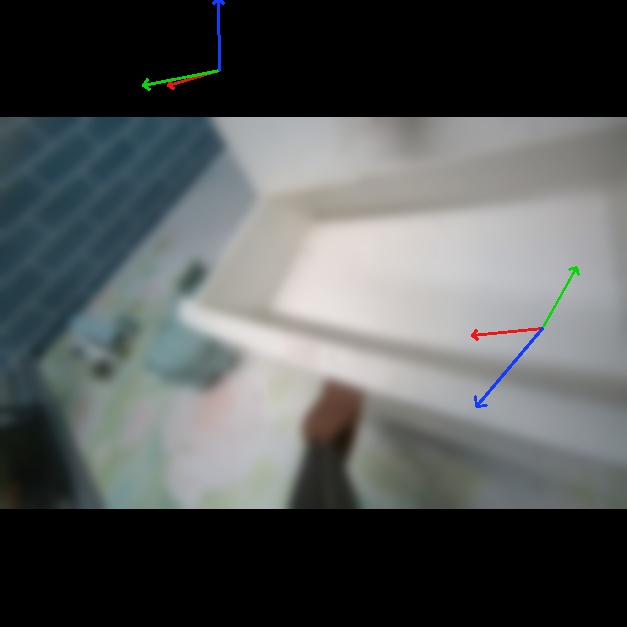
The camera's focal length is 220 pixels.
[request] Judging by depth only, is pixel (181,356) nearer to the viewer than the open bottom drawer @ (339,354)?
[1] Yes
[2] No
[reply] [2] No
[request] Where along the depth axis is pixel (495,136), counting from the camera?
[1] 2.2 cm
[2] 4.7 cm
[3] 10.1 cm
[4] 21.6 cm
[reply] [3] 10.1 cm
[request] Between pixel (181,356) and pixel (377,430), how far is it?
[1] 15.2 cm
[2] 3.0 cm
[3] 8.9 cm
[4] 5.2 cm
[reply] [1] 15.2 cm
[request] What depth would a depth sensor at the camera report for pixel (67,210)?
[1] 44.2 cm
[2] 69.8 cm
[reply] [1] 44.2 cm
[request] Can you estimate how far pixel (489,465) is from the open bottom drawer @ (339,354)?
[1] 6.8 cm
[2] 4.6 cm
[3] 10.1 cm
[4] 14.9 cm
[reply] [3] 10.1 cm
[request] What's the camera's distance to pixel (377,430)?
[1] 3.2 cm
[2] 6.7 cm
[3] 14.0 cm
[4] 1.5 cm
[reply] [3] 14.0 cm
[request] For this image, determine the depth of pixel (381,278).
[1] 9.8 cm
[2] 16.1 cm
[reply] [2] 16.1 cm
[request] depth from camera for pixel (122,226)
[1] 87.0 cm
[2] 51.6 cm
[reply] [2] 51.6 cm
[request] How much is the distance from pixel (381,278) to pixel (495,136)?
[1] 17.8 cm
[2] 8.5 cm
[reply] [2] 8.5 cm
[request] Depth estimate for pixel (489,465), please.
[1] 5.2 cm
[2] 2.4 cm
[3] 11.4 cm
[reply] [3] 11.4 cm
